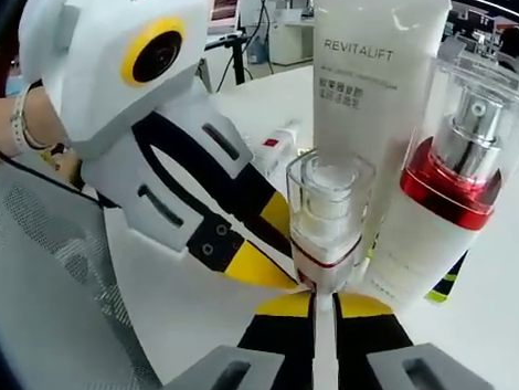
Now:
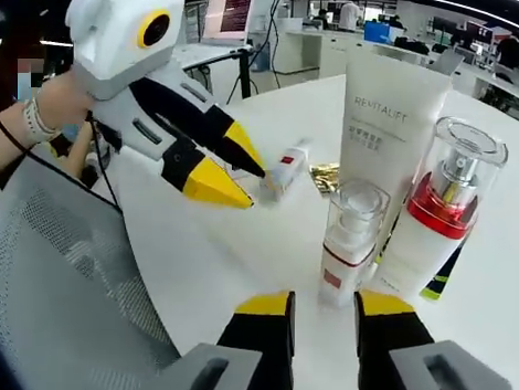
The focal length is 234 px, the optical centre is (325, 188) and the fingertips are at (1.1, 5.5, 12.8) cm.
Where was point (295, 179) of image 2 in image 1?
[280, 163]
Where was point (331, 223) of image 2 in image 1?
[295, 209]
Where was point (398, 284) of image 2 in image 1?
[391, 287]
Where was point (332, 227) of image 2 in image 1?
[298, 214]
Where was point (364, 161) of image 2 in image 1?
[341, 123]
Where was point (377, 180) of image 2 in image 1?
[357, 147]
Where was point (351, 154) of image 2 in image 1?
[323, 115]
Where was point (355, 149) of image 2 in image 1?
[327, 109]
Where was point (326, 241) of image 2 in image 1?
[293, 234]
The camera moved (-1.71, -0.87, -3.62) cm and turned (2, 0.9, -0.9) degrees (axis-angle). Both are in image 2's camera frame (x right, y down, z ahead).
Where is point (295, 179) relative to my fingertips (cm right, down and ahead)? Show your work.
In image 1: (280, 163)
Lens distortion: small
Corrected for the turn = (280, 163) rotated by (-2, -0.9, 0.9) degrees = (277, 170)
Disparity in x = 277 - 295 = -18 px
Pixels from centre = 277 - 325 = -48 px
Depth = (focal length * move right - pixels from centre * move ahead) / disparity = (234 * (-1.71) - (-48) * (-3.62)) / (-18) = (-400.14 - 173.76) / (-18) = -573.9 / (-18) = 31.9 cm
Right of the camera = (x - centre x) * depth / focal length = (295 - 325) * 31.9 / 234 = -4.1 cm
Down from the camera = (y - centre y) * depth / focal length = (179 - 188) * 31.9 / 234 = -1.2 cm
From the fingertips = (right, down, depth) - fingertips = (-4.1, -1.2, 31.9) - (1.1, 5.5, 12.8) = (-5.2, -6.7, 19.1) cm
Is that point where the fingertips would close? no
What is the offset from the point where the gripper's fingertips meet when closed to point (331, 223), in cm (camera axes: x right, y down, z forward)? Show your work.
In image 1: (295, 209)
Lens distortion: small
Corrected for the turn = (295, 209) rotated by (-2, -0.9, 0.9) degrees = (291, 217)
Disparity in x = 291 - 331 = -40 px
Pixels from centre = 291 - 325 = -34 px
Depth = (focal length * move right - pixels from centre * move ahead) / disparity = (234 * (-1.71) - (-34) * (-3.62)) / (-40) = (-400.14 - 123.08) / (-40) = -523.22 / (-40) = 13.1 cm
Right of the camera = (x - centre x) * depth / focal length = (331 - 325) * 13.1 / 234 = 0.3 cm
Down from the camera = (y - centre y) * depth / focal length = (223 - 188) * 13.1 / 234 = 2.0 cm
From the fingertips = (right, down, depth) - fingertips = (0.3, 2.0, 13.1) - (1.1, 5.5, 12.8) = (-0.8, -3.5, 0.3) cm
Is that point where the fingertips would close? no
